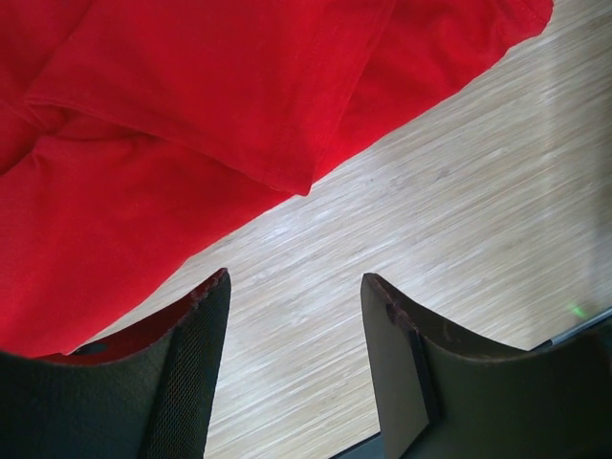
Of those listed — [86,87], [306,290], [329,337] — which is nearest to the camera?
[86,87]

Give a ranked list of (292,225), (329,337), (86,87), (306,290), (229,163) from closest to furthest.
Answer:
(86,87)
(229,163)
(292,225)
(306,290)
(329,337)

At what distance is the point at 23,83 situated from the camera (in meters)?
0.146

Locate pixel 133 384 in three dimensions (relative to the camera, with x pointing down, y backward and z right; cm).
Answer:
(2.5, -6.1, -2.9)

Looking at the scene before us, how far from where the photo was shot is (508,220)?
27.8 cm

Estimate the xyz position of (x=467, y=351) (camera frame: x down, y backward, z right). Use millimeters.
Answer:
(22, -69, 30)

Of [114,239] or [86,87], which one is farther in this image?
[114,239]

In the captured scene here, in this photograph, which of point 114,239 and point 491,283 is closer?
point 114,239

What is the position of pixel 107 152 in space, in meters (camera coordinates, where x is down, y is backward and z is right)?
(-0.034, -0.162, -0.087)

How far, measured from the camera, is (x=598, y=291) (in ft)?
1.192

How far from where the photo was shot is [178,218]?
0.587ft

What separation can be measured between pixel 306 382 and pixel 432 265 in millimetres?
137

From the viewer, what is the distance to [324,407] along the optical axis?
327 mm

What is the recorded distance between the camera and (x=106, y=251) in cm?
18.4

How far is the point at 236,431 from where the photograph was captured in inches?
12.15

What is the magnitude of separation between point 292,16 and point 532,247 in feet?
0.853

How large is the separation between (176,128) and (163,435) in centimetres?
12.3

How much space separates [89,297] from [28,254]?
3.5 cm

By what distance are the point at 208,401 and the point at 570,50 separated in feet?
0.884

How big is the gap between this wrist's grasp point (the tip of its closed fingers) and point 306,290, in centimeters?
10.7

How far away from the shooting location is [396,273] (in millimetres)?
272

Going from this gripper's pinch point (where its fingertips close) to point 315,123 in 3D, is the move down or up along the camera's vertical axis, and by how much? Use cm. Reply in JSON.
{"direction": "up", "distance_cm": 6.8}

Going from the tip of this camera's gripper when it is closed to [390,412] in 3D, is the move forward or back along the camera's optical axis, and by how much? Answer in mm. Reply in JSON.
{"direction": "back", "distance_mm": 46}

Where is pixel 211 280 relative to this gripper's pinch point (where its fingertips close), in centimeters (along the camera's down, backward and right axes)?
(-0.1, 1.7, -3.0)

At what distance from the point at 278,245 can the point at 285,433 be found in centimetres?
19.6

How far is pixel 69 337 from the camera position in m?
0.207

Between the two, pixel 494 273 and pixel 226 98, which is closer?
pixel 226 98
